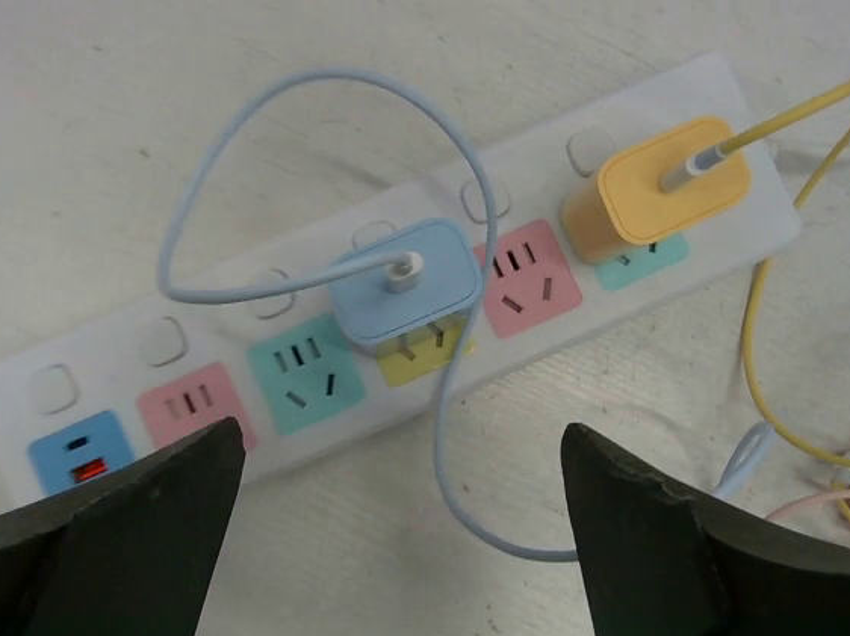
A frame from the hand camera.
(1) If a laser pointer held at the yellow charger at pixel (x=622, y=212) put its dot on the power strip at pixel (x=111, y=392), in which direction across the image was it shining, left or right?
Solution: left
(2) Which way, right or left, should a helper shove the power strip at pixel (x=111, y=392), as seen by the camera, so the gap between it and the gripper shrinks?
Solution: right
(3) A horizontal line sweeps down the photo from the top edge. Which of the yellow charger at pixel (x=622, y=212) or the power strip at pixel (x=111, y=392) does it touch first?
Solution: the yellow charger
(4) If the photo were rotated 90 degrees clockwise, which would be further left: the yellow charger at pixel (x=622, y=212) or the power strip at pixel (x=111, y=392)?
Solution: the power strip
